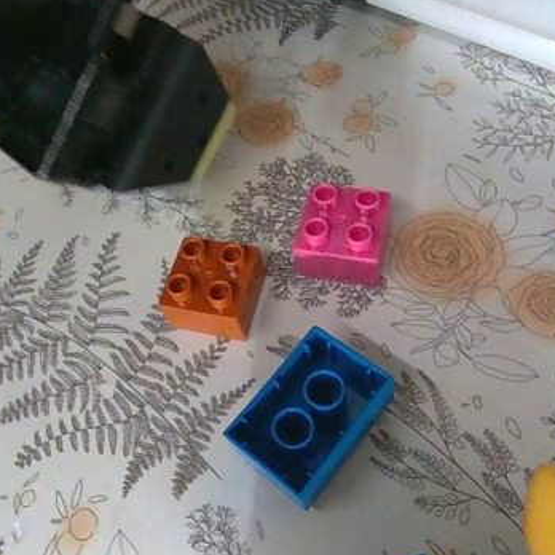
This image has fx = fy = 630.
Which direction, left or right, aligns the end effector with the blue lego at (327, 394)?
right
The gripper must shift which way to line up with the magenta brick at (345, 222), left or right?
right
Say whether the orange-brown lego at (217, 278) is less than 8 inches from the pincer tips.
yes
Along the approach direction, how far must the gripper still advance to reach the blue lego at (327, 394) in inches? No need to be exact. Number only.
4
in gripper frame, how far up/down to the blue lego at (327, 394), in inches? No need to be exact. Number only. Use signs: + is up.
-2
